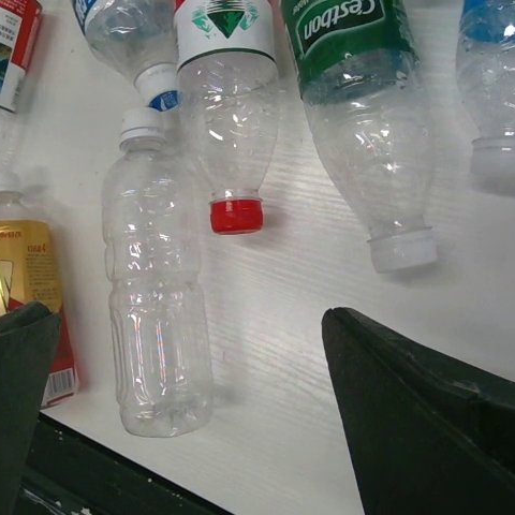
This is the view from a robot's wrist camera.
> Which side of the frame should the arm head for if it wants to avoid the bottle at <160, 337>: left or right?
right
> If this photo were flipped vertically, which side would the white cap at <402, 251> be on, right or left?
right
> True or false: from the camera, it is false that the bottle at <160, 337> is left of the white cap at <402, 251>?
false
> If the robot collected items in top-down order as shown in the photo, which of the white cap at <402, 251> or the bottle at <160, 337> would be collected earlier?
the white cap
